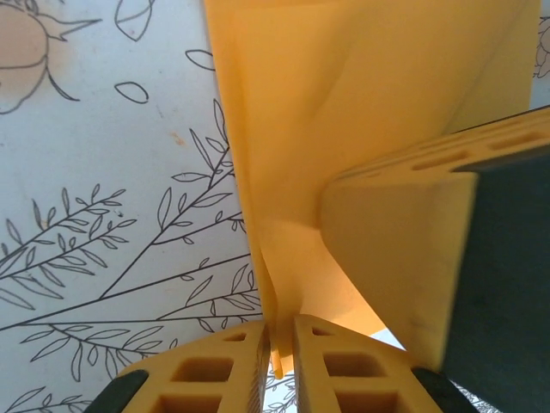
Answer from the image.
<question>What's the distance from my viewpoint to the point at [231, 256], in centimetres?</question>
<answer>It's roughly 8.3 cm from the lens.</answer>
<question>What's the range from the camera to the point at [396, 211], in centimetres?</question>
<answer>About 5.8 cm.</answer>
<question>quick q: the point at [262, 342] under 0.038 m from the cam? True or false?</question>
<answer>false</answer>
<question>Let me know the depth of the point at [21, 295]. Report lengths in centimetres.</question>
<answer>Depth: 6.8 cm.</answer>
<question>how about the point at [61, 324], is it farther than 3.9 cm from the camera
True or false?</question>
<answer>true</answer>
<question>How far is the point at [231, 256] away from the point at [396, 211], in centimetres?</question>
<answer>I'd say 4.1 cm.</answer>
